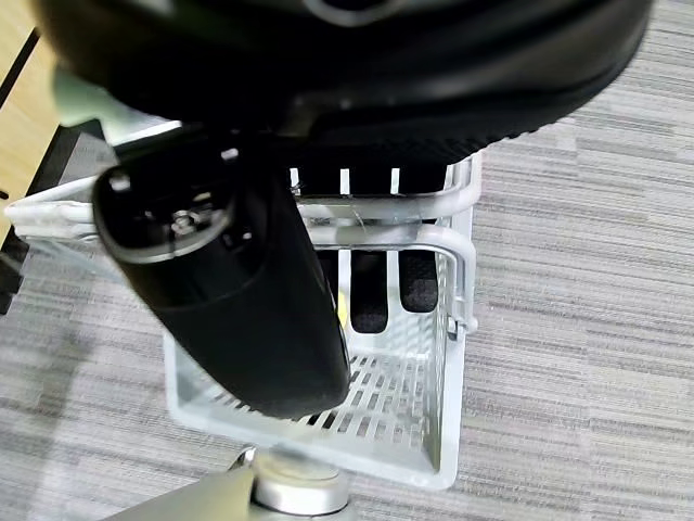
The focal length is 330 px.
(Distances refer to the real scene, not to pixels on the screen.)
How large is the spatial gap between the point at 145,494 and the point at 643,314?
97.4cm

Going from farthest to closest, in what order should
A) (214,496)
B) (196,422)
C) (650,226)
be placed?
(650,226) > (196,422) > (214,496)

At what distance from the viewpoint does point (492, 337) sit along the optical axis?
632 millimetres

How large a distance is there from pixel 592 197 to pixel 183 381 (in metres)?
0.843

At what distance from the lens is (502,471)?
1.853ft

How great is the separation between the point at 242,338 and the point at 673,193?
1004 millimetres

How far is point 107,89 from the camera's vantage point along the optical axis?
0.154 ft

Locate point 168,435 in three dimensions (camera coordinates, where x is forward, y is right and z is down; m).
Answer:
(0.589, -0.318, 0.296)

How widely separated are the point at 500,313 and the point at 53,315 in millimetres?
877

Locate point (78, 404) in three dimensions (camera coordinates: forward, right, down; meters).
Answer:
(0.603, -0.493, 0.247)

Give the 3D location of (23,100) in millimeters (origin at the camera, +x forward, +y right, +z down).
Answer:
(594, -592, -310)

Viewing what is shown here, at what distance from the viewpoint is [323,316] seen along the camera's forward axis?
3.08 inches

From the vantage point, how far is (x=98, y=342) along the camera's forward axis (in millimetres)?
633

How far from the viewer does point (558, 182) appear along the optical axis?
0.729m

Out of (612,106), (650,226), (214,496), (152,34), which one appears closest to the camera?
(152,34)

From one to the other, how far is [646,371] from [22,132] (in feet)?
4.081

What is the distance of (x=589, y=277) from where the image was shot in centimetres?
66.5

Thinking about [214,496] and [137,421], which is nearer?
[214,496]

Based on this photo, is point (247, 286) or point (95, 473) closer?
point (247, 286)

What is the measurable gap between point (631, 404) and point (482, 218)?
0.434 metres

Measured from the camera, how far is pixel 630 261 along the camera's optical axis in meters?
0.675

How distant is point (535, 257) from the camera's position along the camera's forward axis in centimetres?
67.8

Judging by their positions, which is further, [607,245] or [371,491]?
[607,245]
